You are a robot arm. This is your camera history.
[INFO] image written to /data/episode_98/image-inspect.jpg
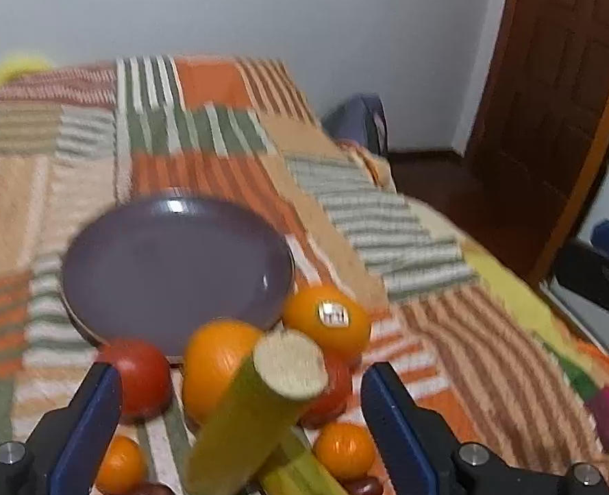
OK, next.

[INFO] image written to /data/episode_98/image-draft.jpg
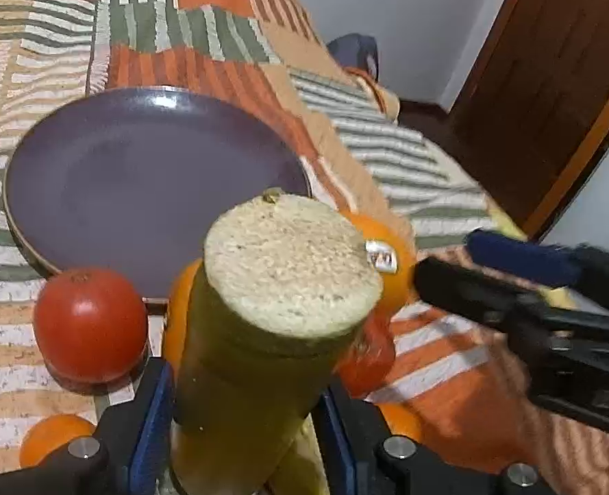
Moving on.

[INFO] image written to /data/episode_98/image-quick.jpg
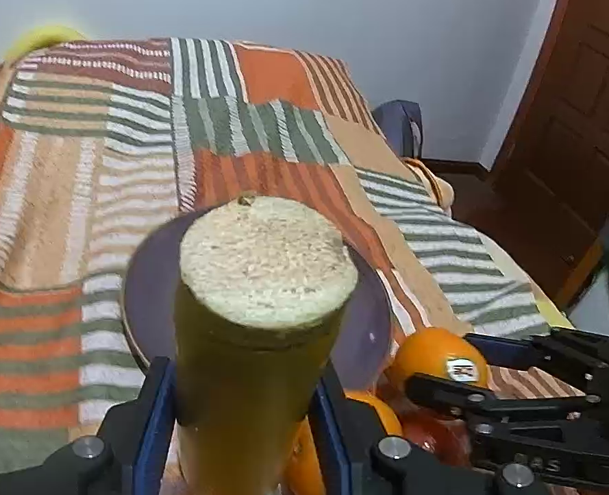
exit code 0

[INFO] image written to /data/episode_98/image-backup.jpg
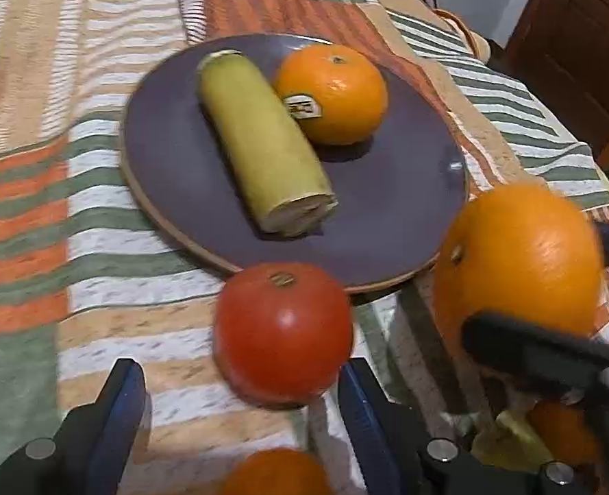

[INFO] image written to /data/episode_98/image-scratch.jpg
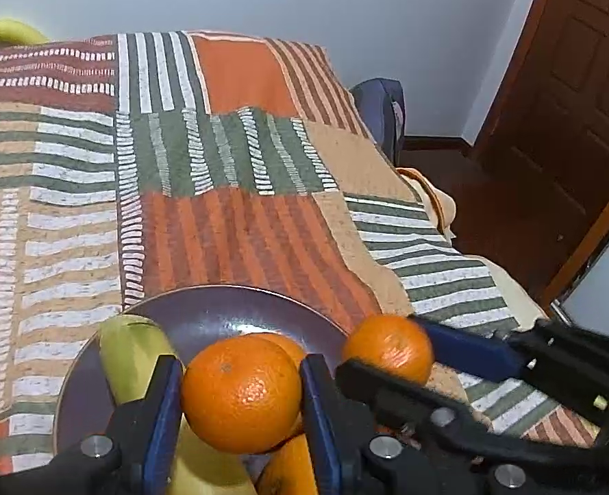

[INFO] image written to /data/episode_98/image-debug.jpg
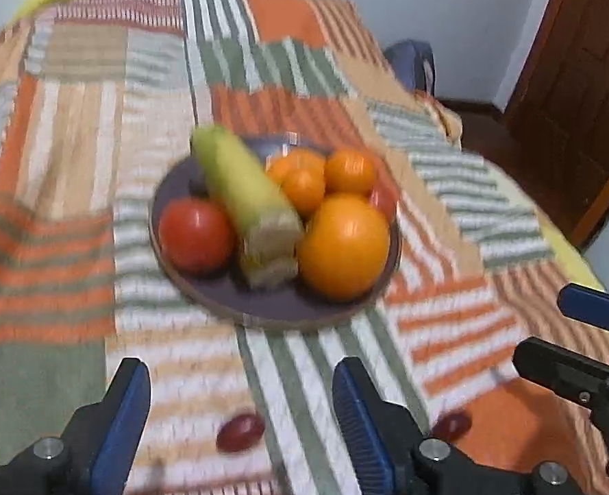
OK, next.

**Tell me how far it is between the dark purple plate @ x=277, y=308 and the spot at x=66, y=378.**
Looks like 14.1 cm.

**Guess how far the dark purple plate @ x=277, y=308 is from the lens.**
Estimated at 27.4 cm.

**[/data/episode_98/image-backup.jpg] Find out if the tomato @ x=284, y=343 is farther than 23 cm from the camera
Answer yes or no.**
No.

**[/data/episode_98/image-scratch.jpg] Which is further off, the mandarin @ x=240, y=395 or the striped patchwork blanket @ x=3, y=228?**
That's the striped patchwork blanket.

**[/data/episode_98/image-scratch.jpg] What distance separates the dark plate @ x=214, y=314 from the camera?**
26.1 cm from the camera.

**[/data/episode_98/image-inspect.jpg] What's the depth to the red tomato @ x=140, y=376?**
Depth: 22.1 cm.

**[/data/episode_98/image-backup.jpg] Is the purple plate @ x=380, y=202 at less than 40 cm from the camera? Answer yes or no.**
Yes.

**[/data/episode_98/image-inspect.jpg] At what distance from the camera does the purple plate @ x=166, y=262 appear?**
Estimated at 34.7 cm.

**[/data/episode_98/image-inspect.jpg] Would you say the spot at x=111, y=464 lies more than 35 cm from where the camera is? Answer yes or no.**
No.

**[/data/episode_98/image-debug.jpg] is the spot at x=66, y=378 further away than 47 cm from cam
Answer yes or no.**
No.

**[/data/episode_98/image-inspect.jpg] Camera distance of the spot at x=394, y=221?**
Roughly 48.5 cm from the viewpoint.

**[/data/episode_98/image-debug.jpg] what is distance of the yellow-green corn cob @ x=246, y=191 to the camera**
Somewhere near 25.2 cm.

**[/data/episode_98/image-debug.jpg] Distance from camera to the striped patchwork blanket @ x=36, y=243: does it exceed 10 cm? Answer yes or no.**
Yes.

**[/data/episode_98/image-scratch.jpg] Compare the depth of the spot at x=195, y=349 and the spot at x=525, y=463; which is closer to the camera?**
the spot at x=525, y=463

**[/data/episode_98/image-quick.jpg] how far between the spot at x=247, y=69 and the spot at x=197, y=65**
About 8.0 cm, straight-line.

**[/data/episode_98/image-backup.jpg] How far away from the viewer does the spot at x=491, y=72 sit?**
37.7 cm from the camera.

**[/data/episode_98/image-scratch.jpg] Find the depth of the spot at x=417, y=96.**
I'd say 181.3 cm.

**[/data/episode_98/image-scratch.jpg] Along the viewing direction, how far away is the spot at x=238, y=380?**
Approximately 10.3 cm.

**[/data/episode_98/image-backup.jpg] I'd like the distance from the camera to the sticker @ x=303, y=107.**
Its depth is about 20.6 cm.

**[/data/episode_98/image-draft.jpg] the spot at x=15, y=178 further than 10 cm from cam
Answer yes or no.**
Yes.

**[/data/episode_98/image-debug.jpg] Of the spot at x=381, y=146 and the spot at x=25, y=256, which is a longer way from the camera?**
I think the spot at x=381, y=146.

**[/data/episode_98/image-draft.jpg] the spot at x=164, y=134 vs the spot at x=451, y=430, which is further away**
Looks like the spot at x=164, y=134.

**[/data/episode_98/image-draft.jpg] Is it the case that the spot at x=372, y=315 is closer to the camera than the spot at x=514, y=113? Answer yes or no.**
Yes.

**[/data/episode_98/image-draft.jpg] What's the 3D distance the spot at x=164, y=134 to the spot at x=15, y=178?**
It's about 11.2 cm.

